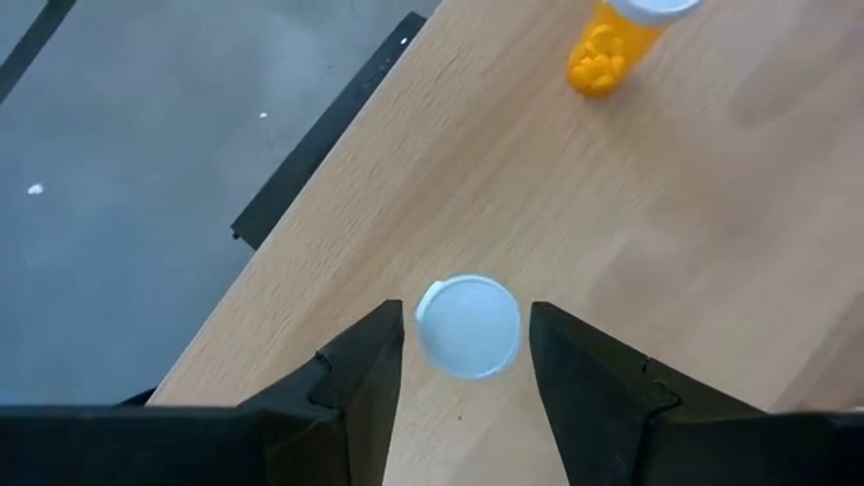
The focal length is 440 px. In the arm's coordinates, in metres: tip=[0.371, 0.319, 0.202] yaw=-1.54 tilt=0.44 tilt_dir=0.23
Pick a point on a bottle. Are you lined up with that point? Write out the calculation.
Bottle: at (628, 22)
Going straight down, the gripper lands at: (476, 307)
Offset right in the picture ≈ 0.046 m
Offset up in the picture ≈ 0.085 m
Picture right, in the arm's axes = (cos(yaw), sin(yaw)) = (cos(-1.54), sin(-1.54)) = (0.031, -1.000)
Picture up, in the arm's axes = (-sin(yaw), cos(yaw)) = (1.000, 0.031)
Move = offset right · picture right + offset up · picture up = 0.046 · (0.031, -1.000) + 0.085 · (1.000, 0.031) = (0.086, -0.043) m
Goal = tip + move = (0.371, 0.319) + (0.086, -0.043) = (0.457, 0.276) m
Distance to move = √(0.086² + (-0.043)²) = 0.096 m
Lined up (within 0.02 m)? 0.096 ≥ 0.02, so no
